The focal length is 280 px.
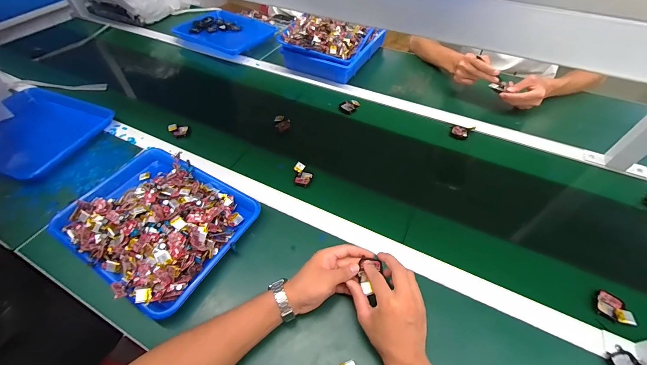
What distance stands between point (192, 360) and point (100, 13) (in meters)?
1.397

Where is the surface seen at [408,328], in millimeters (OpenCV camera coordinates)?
(108, 186, 359)

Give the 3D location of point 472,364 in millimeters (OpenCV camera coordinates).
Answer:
(214, 261, 405)

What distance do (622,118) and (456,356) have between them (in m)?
0.776

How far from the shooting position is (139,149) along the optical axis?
690 millimetres

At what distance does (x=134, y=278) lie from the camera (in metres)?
0.446

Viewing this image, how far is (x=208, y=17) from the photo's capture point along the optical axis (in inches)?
42.01

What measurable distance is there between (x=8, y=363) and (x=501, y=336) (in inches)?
33.93

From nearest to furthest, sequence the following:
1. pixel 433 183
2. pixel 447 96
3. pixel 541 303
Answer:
pixel 541 303 → pixel 447 96 → pixel 433 183

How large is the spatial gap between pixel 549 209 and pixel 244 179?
0.827 metres

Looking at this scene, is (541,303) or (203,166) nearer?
(541,303)

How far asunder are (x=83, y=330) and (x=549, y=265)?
97.6cm

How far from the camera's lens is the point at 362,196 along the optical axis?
2.142 ft

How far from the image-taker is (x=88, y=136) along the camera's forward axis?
677 mm

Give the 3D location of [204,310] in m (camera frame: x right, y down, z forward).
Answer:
(-0.192, 0.206, 0.454)

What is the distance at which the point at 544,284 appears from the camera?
1.609 feet

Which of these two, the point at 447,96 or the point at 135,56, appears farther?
the point at 135,56

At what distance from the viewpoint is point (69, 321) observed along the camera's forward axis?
60.7cm

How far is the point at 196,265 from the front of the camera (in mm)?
477

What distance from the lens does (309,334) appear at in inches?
16.67

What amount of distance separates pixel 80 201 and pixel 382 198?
620mm

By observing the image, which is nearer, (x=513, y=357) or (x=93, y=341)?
(x=513, y=357)

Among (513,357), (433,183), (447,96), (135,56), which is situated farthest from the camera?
(135,56)
